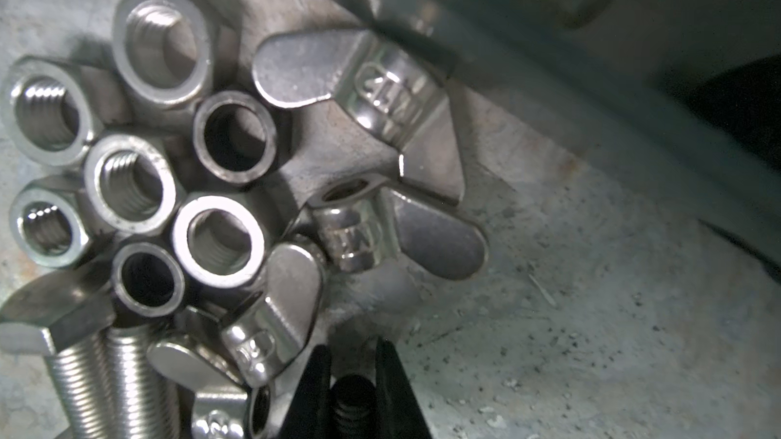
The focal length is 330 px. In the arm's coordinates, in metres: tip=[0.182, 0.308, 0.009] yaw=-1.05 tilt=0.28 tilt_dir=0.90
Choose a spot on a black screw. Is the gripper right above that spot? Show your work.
Black screw: at (348, 407)
Going straight down, the gripper lands at: (346, 361)
Offset right in the picture ≈ 0.002 m
Offset up in the picture ≈ 0.006 m (measured in the arm's xy plane; from this camera angle, the point appears below the landing spot)
Picture right, in the arm's axes = (cos(yaw), sin(yaw)) = (cos(-1.05), sin(-1.05)) = (0.498, -0.867)
Picture up, in the arm's axes = (-sin(yaw), cos(yaw)) = (0.867, 0.498)
Move = offset right × picture right + offset up × picture up = 0.002 × (0.498, -0.867) + 0.006 × (0.867, 0.498) = (0.006, 0.001) m
Target = tip + move = (0.182, 0.308) + (0.006, 0.001) = (0.188, 0.309) m
Distance to move = √(0.006² + 0.001²) = 0.006 m
Lined up (within 0.02 m)? 0.006 < 0.02, so yes
